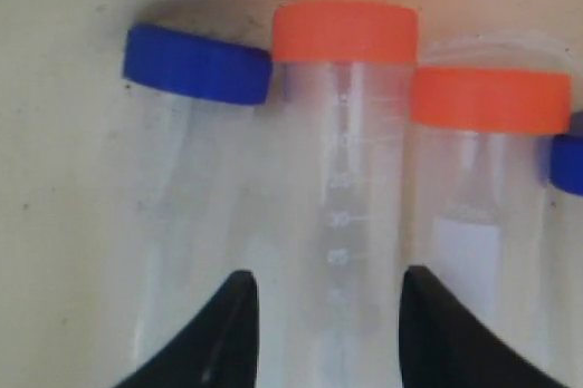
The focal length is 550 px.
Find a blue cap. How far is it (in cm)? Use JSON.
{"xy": [165, 60], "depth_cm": 11.6}
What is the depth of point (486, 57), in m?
0.133
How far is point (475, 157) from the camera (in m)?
0.134
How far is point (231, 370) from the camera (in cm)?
8.7
